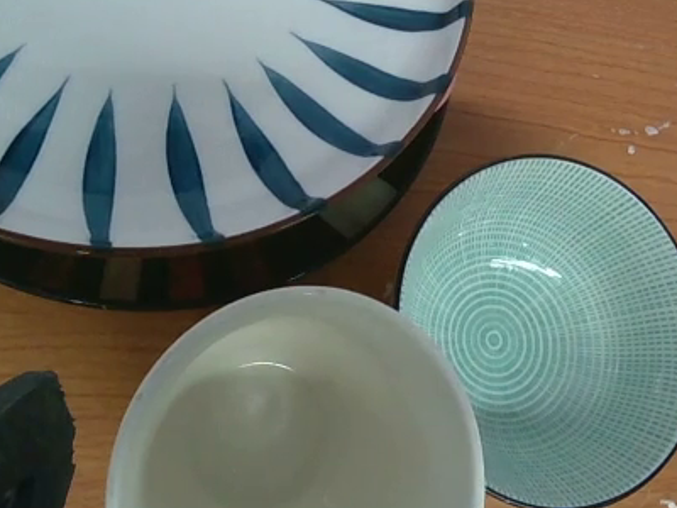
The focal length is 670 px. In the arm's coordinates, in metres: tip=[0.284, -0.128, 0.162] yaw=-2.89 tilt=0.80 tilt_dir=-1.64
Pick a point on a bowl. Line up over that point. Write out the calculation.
Bowl: pixel (549, 281)
Going straight down, the gripper lands at: (249, 397)
Offset right in the image ~ 0.113 m
Offset up in the image ~ 0.043 m
Image right, in the arm's axes = (cos(yaw), sin(yaw)) = (cos(-2.89), sin(-2.89)) = (-0.969, -0.249)
Image up, in the arm's axes = (-sin(yaw), cos(yaw)) = (0.249, -0.969)
Move = offset right * image right + offset up * image up = 0.113 * (-0.969, -0.249) + 0.043 * (0.249, -0.969) = (-0.099, -0.070) m
Goal = tip + move = (0.284, -0.128) + (-0.099, -0.070) = (0.185, -0.198) m
Length of the move = sqrt((-0.099)**2 + (-0.070)**2) = 0.121 m
Lined up before moving (within 0.02 m)? 0.121 >= 0.02, so no
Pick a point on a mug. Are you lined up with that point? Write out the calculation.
Mug: pixel (300, 437)
Going straight down, the gripper lands at: (249, 397)
Offset right in the image ~ 0.018 m
Offset up in the image ~ -0.014 m
Image right, in the arm's axes = (cos(yaw), sin(yaw)) = (cos(-2.89), sin(-2.89)) = (-0.969, -0.249)
Image up, in the arm's axes = (-sin(yaw), cos(yaw)) = (0.249, -0.969)
Move = offset right * image right + offset up * image up = 0.018 * (-0.969, -0.249) + (-0.014) * (0.249, -0.969) = (-0.021, 0.009) m
Goal = tip + move = (0.284, -0.128) + (-0.021, 0.009) = (0.263, -0.119) m
Length of the move = sqrt((-0.021)**2 + 0.009**2) = 0.023 m
Lined up (within 0.02 m)? 0.023 >= 0.02, so no
